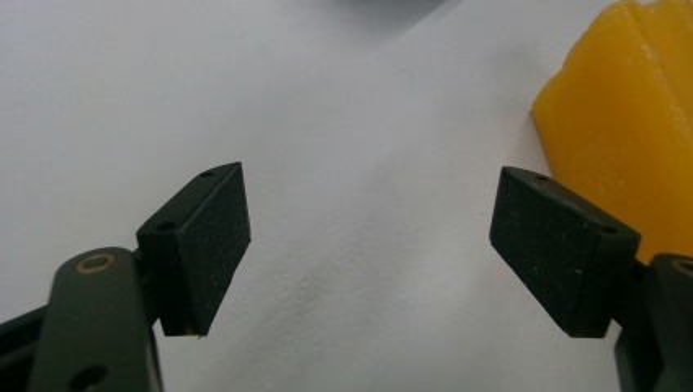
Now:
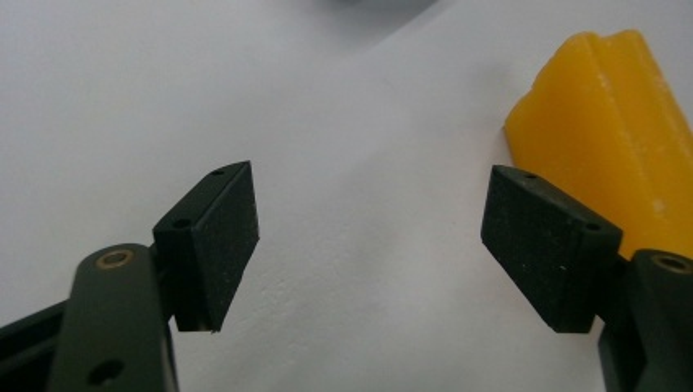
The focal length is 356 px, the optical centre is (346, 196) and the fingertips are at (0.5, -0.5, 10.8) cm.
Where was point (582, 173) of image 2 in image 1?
[625, 155]
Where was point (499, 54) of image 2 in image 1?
[524, 35]
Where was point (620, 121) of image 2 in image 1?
[670, 95]
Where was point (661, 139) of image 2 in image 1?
out of view
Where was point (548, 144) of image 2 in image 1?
[583, 126]
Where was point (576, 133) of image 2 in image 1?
[616, 111]
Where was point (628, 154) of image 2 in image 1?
[682, 130]
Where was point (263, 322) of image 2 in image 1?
[287, 323]
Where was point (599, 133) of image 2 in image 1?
[644, 109]
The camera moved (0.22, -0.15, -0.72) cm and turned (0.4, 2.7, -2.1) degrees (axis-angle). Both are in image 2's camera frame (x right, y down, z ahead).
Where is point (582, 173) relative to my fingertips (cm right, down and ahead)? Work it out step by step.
In image 1: (625, 155)
Lens distortion: small
With the camera's turn undone = (625, 155) rotated by (-0.4, -2.7, 2.1) degrees = (600, 168)
Parallax in x = 600 − 582 = 18 px
Pixels from centre = 600 − 346 = 254 px
Depth = (focal length × move right − pixels from centre × move ahead) / parallax = (356 × 0.22 − 254 × (-0.72)) / 18 = (78.32 − (-182.88)) / 18 = 261.2 / 18 = 14.5 cm
Right of the camera = (x − centre x) × depth / focal length = (582 − 346) × 14.5 / 356 = 9.6 cm
Down from the camera = (y − centre y) × depth / focal length = (173 − 196) × 14.5 / 356 = -0.9 cm
From the fingertips = (right, down, depth) − fingertips = (9.6, -0.9, 14.5) − (0.5, -0.5, 10.8) = (9.1, -0.4, 3.7) cm
Between the fingers? no
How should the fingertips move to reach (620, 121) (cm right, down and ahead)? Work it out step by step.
In image 1: (670, 95)
Lens distortion: small
With the camera's turn undone = (670, 95) rotated by (-0.4, -2.7, 2.1) degrees = (643, 113)
Parallax in x = 643 − 620 = 23 px
Pixels from centre = 643 − 346 = 297 px
Depth = (focal length × move right − pixels from centre × move ahead) / parallax = (356 × 0.22 − 297 × (-0.72)) / 23 = (78.32 − (-213.84)) / 23 = 292.16 / 23 = 12.7 cm
Right of the camera = (x − centre x) × depth / focal length = (620 − 346) × 12.7 / 356 = 9.8 cm
Down from the camera = (y − centre y) × depth / focal length = (121 − 196) × 12.7 / 356 = -2.7 cm
From the fingertips = (right, down, depth) − fingertips = (9.8, -2.7, 12.7) − (0.5, -0.5, 10.8) = (9.3, -2.2, 1.9) cm
Between the fingers? no
